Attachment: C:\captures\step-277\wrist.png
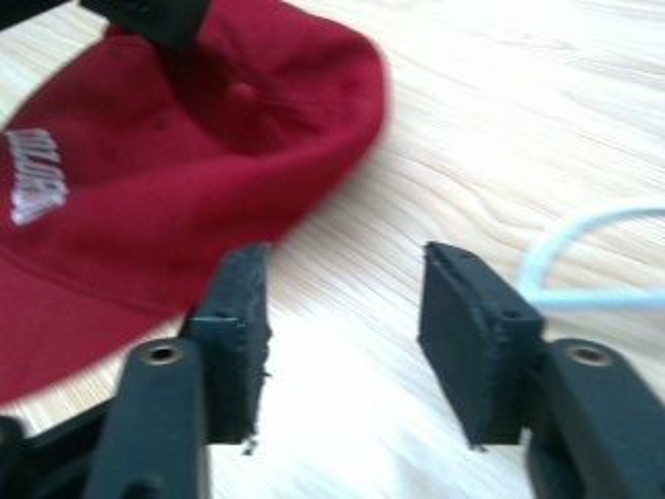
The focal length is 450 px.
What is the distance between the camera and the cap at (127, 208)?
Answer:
~19.0cm
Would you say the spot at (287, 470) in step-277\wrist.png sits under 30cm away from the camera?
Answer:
Yes
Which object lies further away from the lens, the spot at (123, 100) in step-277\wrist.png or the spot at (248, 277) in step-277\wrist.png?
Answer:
The spot at (123, 100) in step-277\wrist.png
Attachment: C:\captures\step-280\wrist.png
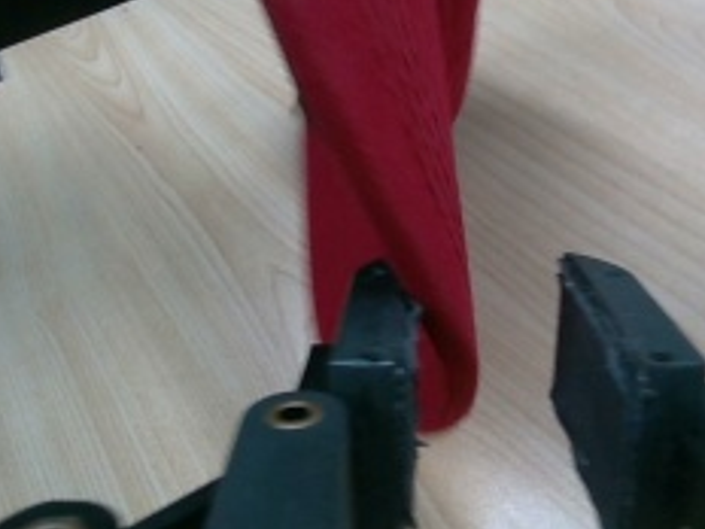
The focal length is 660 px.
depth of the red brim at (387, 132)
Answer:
~8.8cm
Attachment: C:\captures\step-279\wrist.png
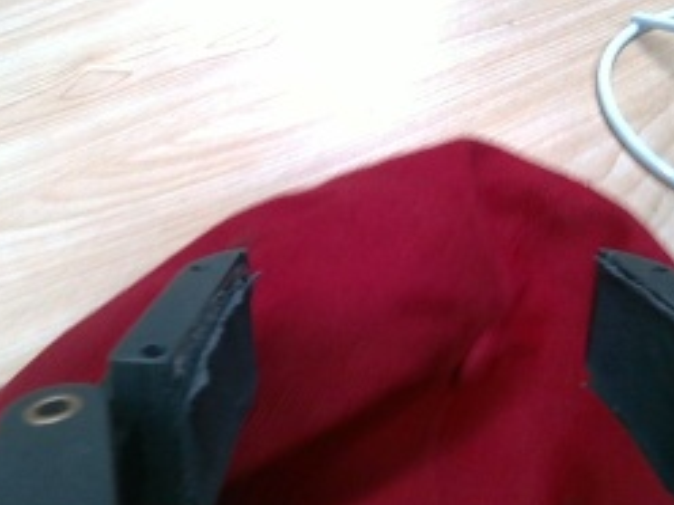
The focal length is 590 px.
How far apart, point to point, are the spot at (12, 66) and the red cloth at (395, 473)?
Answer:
~24.5cm
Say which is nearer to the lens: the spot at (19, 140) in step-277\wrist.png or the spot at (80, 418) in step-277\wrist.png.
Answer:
The spot at (80, 418) in step-277\wrist.png
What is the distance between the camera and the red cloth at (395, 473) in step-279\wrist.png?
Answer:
~16.3cm
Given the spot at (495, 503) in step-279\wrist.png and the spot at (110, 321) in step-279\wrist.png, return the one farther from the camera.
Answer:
The spot at (110, 321) in step-279\wrist.png
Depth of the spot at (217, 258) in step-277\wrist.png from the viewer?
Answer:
~19.6cm
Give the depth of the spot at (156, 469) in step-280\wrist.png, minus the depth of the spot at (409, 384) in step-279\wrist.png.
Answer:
3.0cm
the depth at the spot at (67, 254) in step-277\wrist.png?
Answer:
~19.9cm
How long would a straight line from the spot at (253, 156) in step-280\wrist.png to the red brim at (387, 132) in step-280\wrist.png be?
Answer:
~21.6cm
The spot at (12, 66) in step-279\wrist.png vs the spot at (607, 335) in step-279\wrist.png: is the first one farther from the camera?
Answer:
Yes
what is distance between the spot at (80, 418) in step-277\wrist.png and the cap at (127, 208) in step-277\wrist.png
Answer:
~14.3cm
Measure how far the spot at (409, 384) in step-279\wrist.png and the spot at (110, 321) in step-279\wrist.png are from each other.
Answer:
~9.1cm
